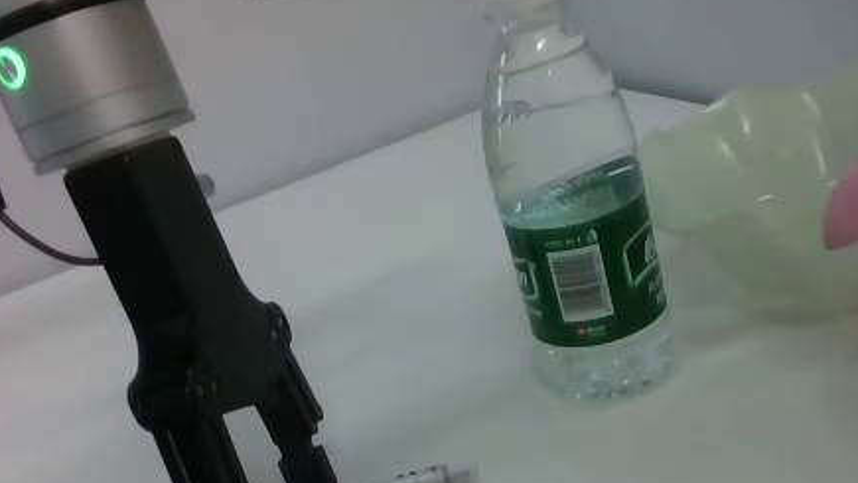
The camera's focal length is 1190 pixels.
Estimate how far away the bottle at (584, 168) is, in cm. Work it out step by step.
True span ≈ 5.6 cm
Opposite edges: (494, 187), (635, 159)
Span in the image = sqrt((635 - 494)^2 + (187 - 159)^2) = 144 px
Distance from the camera = focal length * true span / span in the image = 1190 * 5.6 / 144 = 46.3 cm
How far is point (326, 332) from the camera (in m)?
0.642
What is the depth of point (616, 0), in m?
0.901
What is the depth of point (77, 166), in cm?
38.3
